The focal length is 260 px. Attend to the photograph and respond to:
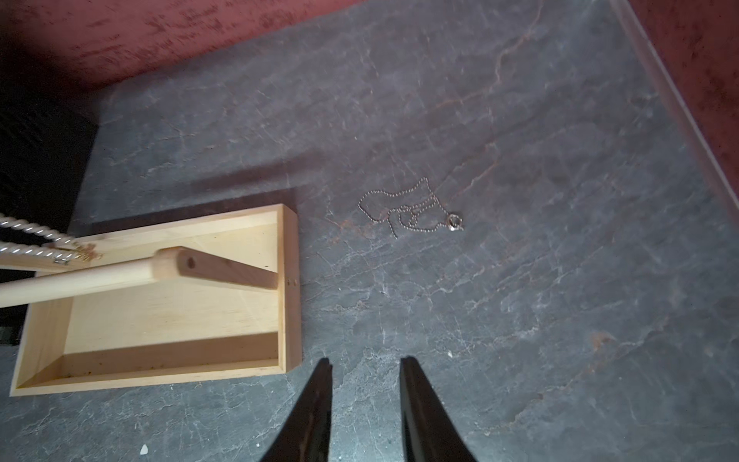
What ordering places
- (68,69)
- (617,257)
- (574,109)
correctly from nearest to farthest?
(617,257) → (574,109) → (68,69)

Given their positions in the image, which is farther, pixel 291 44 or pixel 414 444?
pixel 291 44

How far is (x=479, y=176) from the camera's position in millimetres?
283

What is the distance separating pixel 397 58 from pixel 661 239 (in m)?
0.33

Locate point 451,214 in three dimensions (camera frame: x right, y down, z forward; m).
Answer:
(0.092, -0.011, 0.277)

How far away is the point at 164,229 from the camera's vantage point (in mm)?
286

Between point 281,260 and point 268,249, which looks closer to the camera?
point 281,260

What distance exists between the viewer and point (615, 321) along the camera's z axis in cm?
23.2

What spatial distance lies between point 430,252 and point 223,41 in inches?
16.59

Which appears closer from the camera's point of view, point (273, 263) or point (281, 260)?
point (281, 260)

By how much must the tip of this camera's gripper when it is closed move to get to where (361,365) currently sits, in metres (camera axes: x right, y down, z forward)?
(-0.004, 0.078, 0.160)

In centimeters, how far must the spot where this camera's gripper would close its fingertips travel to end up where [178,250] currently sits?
12.2

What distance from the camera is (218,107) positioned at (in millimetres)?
363

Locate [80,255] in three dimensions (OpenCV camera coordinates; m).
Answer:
(-0.353, 0.034, 0.320)

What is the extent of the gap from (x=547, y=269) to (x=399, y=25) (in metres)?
0.33

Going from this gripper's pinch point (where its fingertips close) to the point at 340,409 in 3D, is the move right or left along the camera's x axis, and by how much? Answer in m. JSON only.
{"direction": "left", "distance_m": 0.024}

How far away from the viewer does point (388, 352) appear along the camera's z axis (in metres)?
0.26

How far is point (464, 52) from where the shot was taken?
32.2cm

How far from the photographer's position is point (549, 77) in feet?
0.97

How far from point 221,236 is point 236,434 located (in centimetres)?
19.5

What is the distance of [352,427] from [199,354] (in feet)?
0.58

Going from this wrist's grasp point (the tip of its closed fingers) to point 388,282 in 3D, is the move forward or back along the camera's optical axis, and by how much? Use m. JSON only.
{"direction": "forward", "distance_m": 0.175}

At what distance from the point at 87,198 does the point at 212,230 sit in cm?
21.9

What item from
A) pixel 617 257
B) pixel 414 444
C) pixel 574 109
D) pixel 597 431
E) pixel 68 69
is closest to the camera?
pixel 414 444

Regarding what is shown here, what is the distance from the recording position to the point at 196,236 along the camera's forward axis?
31.5 cm

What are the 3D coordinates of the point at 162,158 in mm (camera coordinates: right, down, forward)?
(-279, -87, 357)

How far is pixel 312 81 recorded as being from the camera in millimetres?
348
